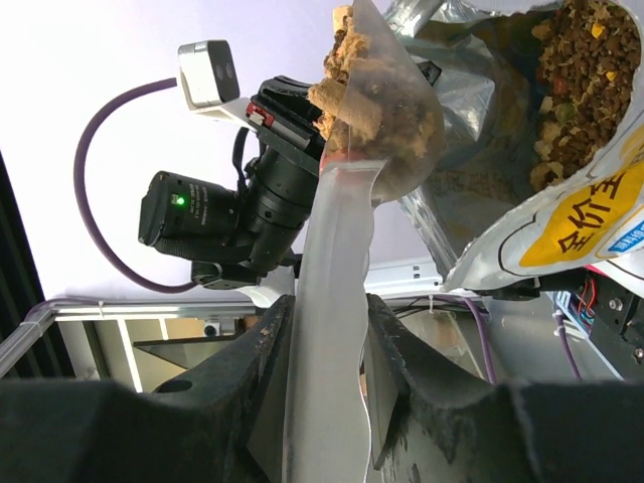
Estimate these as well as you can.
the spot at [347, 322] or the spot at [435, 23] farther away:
spot at [435, 23]
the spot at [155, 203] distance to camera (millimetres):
349
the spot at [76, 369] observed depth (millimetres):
2528
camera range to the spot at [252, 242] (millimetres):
373
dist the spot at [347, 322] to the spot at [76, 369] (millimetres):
2886
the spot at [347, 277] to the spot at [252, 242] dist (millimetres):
250
